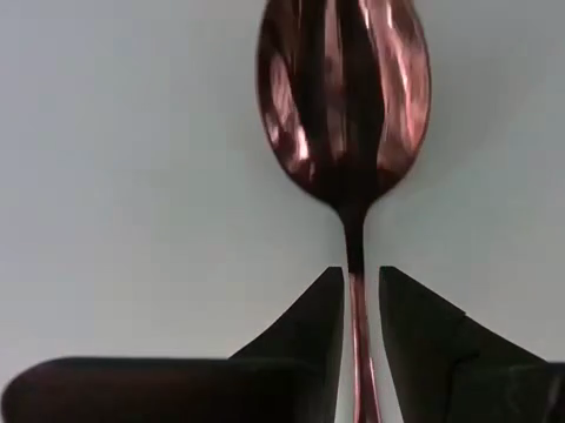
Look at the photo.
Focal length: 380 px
The approach depth from the fingertips to the slim shiny utensil is about 1.5 cm.
The sideways and vertical offset from the gripper's axis to the slim shiny utensil is 0.5 cm to the left and 6.3 cm up.
